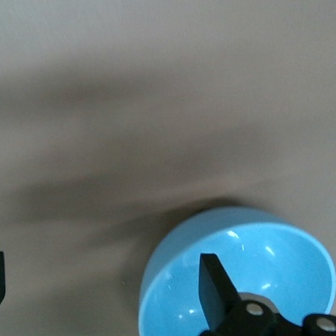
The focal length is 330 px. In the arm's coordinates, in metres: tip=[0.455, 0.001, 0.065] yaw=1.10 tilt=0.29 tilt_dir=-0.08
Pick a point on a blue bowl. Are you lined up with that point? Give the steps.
Blue bowl: pixel (250, 264)
Spot straight below the gripper: (96, 186)
Error right in the picture ≈ 0.116 m
Error up in the picture ≈ -0.072 m
Picture right, in the arm's axes = (cos(yaw), sin(yaw)) = (cos(1.10), sin(1.10)) = (0.454, 0.891)
Picture up, in the arm's axes = (-sin(yaw), cos(yaw)) = (-0.891, 0.454)
Move = error right * picture right + error up * picture up = 0.116 * (0.454, 0.891) + (-0.072) * (-0.891, 0.454) = (0.117, 0.071) m
Target = tip + move = (0.455, 0.001) + (0.117, 0.071) = (0.572, 0.072) m
Length of the move = sqrt(0.117^2 + 0.071^2) = 0.137 m
Lined up (within 0.02 m)? 0.137 >= 0.02, so no
